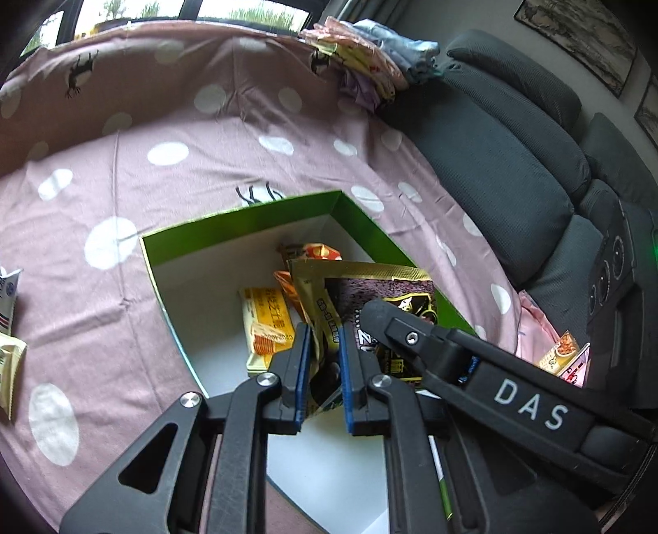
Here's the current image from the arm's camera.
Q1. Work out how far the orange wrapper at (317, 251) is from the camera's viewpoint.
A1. The distance from the camera to the orange wrapper at (317, 251) comes out to 0.223 m.

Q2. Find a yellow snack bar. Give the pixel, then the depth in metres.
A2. (267, 325), 0.182 m

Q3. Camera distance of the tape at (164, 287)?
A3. I can't spot any tape.

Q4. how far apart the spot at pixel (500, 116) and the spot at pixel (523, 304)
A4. The straight-line distance between the spot at pixel (500, 116) and the spot at pixel (523, 304) is 0.588 m.

